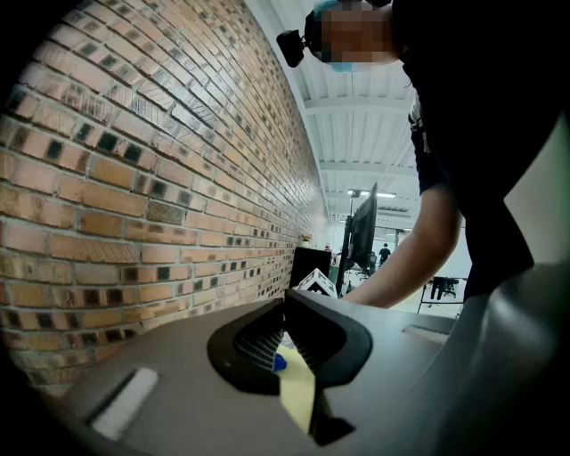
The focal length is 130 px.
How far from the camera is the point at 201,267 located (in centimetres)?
44.7

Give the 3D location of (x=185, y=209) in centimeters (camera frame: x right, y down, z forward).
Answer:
(-32.4, -5.0, 37.8)

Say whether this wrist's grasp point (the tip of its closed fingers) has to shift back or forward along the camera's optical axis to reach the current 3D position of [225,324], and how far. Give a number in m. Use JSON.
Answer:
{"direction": "back", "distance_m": 0.048}

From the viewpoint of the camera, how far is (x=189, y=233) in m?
0.396

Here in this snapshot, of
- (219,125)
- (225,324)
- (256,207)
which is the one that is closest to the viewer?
(225,324)

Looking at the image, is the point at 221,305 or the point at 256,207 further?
the point at 256,207

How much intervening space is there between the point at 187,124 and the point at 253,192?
450 millimetres

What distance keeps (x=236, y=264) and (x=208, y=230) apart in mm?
247

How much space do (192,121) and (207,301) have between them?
67.6 cm

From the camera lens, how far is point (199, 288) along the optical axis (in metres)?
0.436

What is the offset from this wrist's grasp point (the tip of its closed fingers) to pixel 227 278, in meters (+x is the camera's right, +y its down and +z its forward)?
(-0.279, 0.196, 0.468)

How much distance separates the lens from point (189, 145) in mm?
346

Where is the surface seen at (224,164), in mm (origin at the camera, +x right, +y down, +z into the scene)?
(-252, -254, 505)

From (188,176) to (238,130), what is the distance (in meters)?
0.340

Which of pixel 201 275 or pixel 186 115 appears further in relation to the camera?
pixel 201 275

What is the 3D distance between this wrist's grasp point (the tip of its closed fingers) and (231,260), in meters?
0.567

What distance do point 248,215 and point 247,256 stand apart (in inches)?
8.85

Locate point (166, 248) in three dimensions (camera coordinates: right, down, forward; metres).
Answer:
(-0.357, 0.069, 0.326)

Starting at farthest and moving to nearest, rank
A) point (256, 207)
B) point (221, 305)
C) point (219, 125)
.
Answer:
point (256, 207) → point (221, 305) → point (219, 125)

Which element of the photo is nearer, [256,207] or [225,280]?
[225,280]

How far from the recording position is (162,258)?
31.2 centimetres

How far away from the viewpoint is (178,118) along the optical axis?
11.14 inches

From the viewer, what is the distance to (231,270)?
0.601 m

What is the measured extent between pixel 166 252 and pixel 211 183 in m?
0.289

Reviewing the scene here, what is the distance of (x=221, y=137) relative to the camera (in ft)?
1.500

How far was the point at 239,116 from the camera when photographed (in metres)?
0.512

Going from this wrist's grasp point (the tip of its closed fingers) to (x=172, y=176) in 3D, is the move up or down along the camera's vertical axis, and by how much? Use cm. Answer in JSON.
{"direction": "up", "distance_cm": 19.9}
